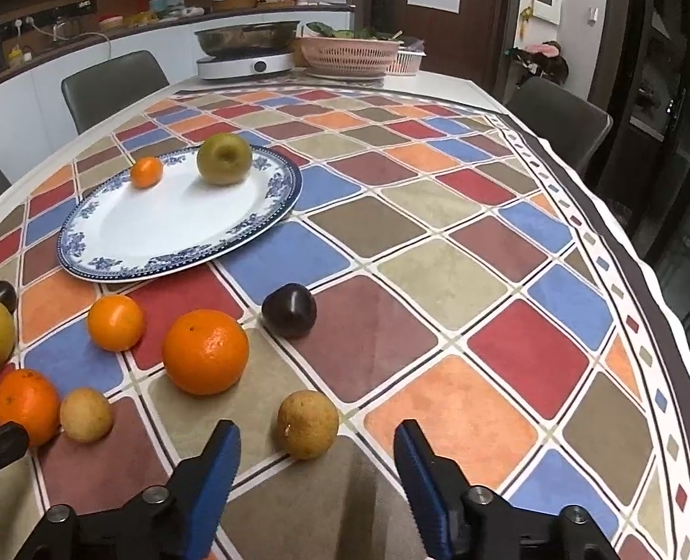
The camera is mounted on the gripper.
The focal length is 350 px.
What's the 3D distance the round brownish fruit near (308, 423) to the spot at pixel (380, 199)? 21.5 centimeters.
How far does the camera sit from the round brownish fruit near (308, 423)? 12.4 centimeters.
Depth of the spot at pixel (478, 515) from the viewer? 6.2 centimeters.
